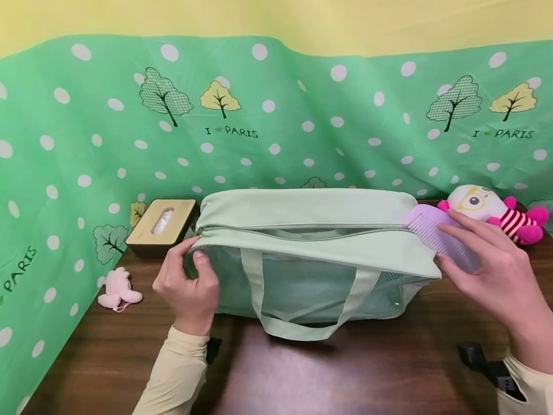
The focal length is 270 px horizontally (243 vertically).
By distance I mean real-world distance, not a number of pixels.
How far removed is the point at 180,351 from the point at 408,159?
0.566 metres

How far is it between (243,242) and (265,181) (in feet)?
1.201

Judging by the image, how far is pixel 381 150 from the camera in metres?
0.561

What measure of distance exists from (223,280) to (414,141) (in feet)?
1.620

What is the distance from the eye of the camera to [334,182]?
2.302 feet

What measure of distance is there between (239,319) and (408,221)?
1.217 feet

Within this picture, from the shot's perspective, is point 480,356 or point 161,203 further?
point 161,203

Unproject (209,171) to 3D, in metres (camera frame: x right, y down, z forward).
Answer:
(-0.164, -0.100, 0.683)

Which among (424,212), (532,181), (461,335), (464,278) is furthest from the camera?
(532,181)

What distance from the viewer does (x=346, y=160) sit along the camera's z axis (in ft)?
2.027

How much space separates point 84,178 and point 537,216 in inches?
37.00

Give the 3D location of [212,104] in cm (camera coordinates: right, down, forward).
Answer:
(-12.6, -22.6, 54.4)

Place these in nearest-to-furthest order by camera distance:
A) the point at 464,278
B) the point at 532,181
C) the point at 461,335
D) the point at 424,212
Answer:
the point at 464,278 < the point at 424,212 < the point at 461,335 < the point at 532,181

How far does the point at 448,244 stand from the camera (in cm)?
32.9

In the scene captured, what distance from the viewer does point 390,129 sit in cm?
51.6

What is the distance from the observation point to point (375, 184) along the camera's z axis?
657mm

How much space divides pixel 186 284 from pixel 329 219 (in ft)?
0.673

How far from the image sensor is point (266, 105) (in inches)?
21.07

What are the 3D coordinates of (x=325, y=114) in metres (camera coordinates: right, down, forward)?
(0.101, -0.210, 0.541)

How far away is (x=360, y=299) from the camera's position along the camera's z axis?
33.5cm

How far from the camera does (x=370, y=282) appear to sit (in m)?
0.314

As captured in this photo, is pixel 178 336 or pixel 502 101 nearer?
pixel 178 336
